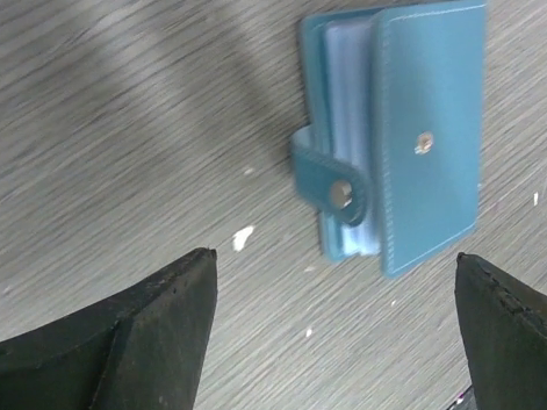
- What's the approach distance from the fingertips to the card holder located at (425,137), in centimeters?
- about 6.0 centimeters
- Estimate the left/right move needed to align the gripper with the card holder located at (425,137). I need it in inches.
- 1.4 inches right
